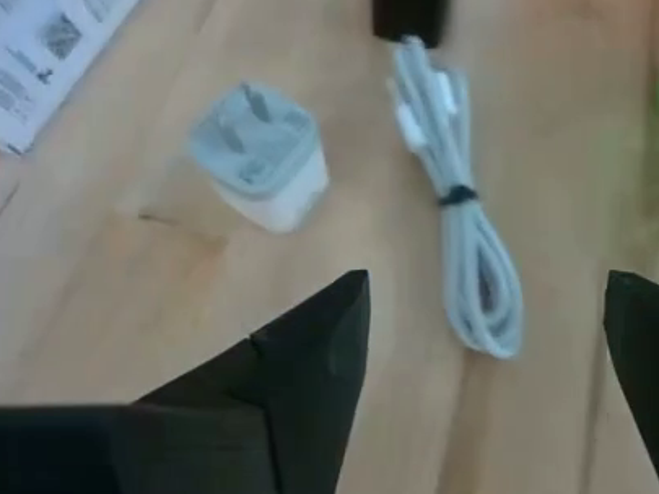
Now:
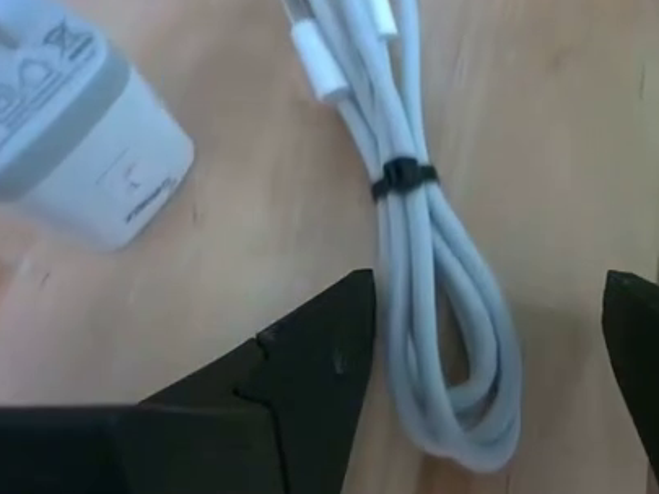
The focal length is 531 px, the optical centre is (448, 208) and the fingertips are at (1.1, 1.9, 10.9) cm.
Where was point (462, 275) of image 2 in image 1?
[490, 252]
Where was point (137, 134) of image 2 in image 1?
[310, 165]
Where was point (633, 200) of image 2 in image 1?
[594, 215]
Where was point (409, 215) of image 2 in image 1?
[461, 218]
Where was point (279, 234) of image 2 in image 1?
[378, 225]
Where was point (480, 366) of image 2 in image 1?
[500, 303]
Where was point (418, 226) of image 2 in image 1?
[465, 223]
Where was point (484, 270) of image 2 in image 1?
[503, 252]
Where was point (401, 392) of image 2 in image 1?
[455, 318]
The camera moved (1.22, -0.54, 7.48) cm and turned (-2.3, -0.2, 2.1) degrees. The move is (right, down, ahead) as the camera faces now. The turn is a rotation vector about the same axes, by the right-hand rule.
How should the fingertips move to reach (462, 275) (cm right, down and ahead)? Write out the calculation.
Same point in image 1: (490, 252)
Lens distortion: small
Corrected for the turn = (490, 252) rotated by (2.3, 0.2, -2.1) degrees = (493, 229)
Parallax in y = 229 − 275 = -46 px
Pixels from centre = 229 − 208 = 21 px
Depth = (focal length × move down − pixels from centre × move ahead) / parallax = (531 × (-0.54) − 21 × 7.48) / (-46) = (-286.74 − 157.08) / (-46) = -443.82 / (-46) = 9.6 cm
Right of the camera = (x − centre x) × depth / focal length = (462 − 448) × 9.6 / 531 = 0.3 cm
Down from the camera = (y − centre y) × depth / focal length = (275 − 208) × 9.6 / 531 = 1.2 cm
Offset = (right, down, depth) − fingertips = (0.3, 1.2, 9.6) − (1.1, 1.9, 10.9) = (-0.8, -0.7, -1.3) cm
Between the fingers? maybe
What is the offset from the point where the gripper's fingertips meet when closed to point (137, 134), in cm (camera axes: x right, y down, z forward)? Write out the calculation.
Same point in image 1: (310, 165)
Lens distortion: small
Corrected for the turn = (310, 165) rotated by (2.3, 0.2, -2.1) degrees = (310, 149)
Parallax in x = 310 − 137 = 173 px
Pixels from centre = 310 − 448 = -138 px
Depth = (focal length × move right − pixels from centre × move ahead) / parallax = (531 × 1.22 − (-138) × 7.48) / 173 = (647.82 − (-1032.24)) / 173 = 1680.06 / 173 = 9.7 cm
Right of the camera = (x − centre x) × depth / focal length = (137 − 448) × 9.7 / 531 = -5.7 cm
Down from the camera = (y − centre y) × depth / focal length = (134 − 208) × 9.7 / 531 = -1.4 cm
Offset = (right, down, depth) − fingertips = (-5.7, -1.4, 9.7) − (1.1, 1.9, 10.9) = (-6.8, -3.3, -1.2) cm
Between the fingers? no
